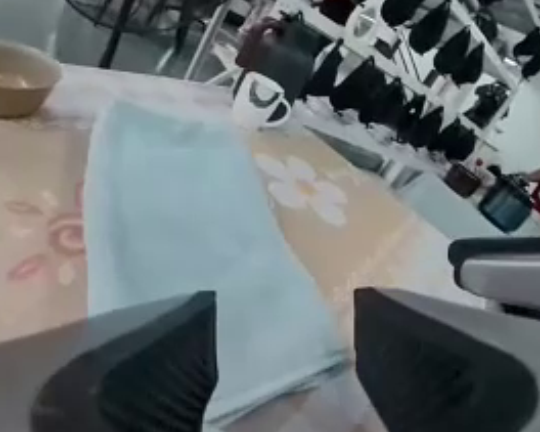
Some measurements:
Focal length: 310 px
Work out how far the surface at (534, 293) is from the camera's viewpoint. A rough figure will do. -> roughly 16 centimetres
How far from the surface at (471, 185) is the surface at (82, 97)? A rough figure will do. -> roughly 185 centimetres
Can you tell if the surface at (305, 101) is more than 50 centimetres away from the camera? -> yes
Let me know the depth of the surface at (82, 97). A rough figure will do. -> roughly 36 centimetres
